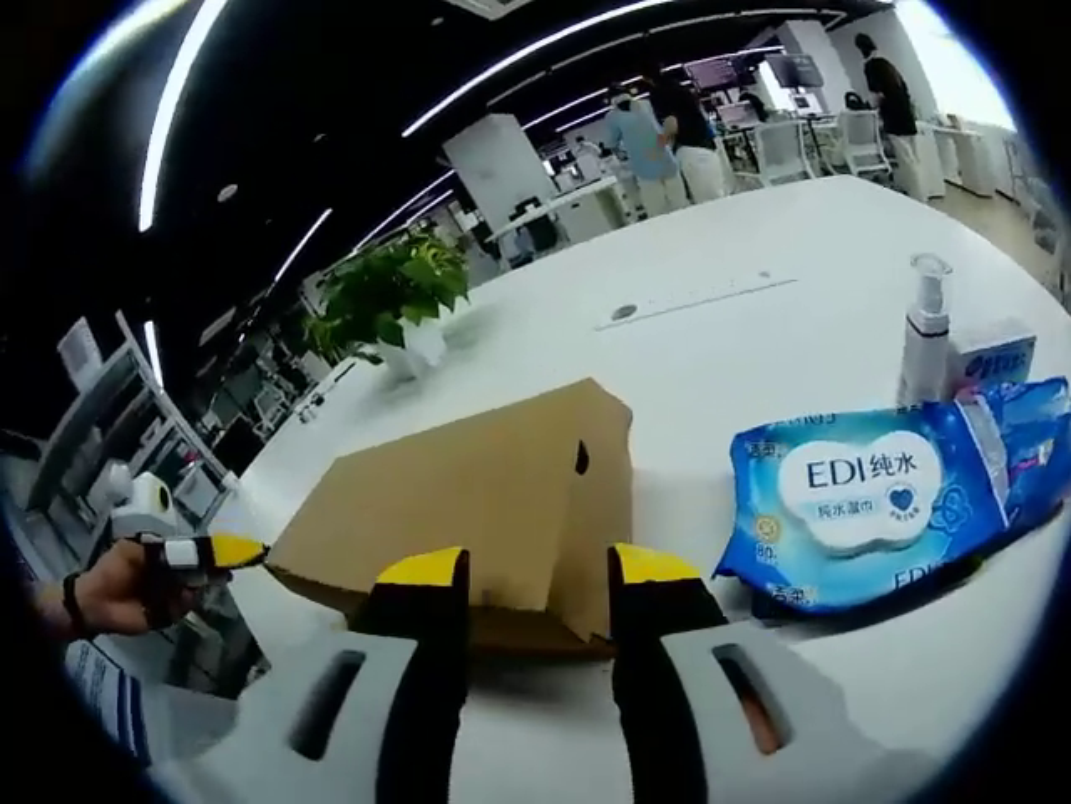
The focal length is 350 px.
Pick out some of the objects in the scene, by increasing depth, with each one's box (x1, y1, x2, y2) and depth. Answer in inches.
1. brown cardboard box: [268, 380, 633, 653]; 5.9 in
2. green potted plant: [306, 233, 469, 377]; 24.1 in
3. white office chair: [736, 121, 817, 188]; 55.2 in

